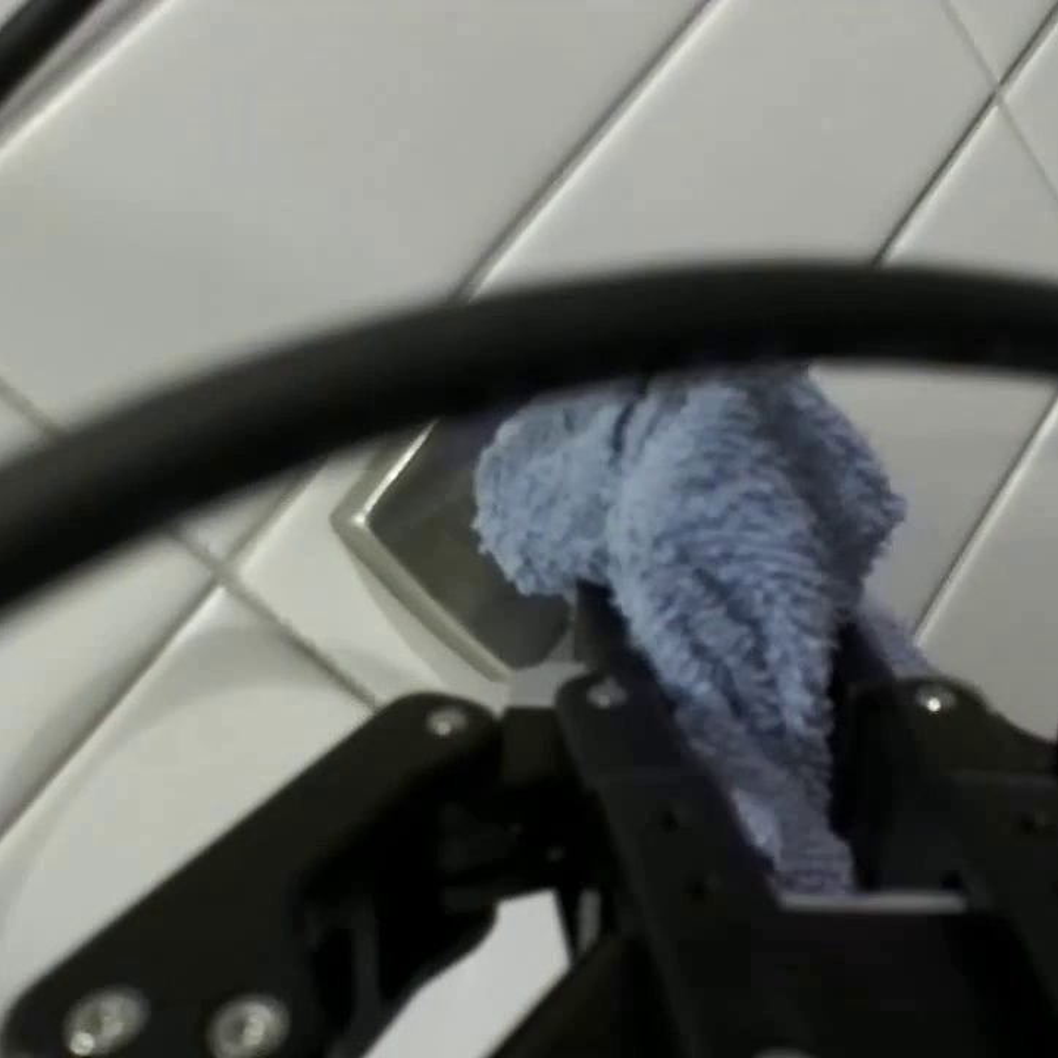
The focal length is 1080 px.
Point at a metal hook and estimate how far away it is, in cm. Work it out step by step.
Pixel: (457, 565)
Endpoints: (400, 464), (546, 656)
Size in the image = sqrt((546 - 400)^2 + (656 - 464)^2) = 241 px
Actual size: about 5.0 cm
Depth = focal length * actual size / size in the image = 1080 * 5.0 / 241 = 22.4 cm
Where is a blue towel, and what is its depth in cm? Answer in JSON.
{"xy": [722, 531], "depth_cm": 14.2}
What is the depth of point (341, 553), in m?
0.22
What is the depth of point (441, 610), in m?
0.22
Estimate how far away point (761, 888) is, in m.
0.09
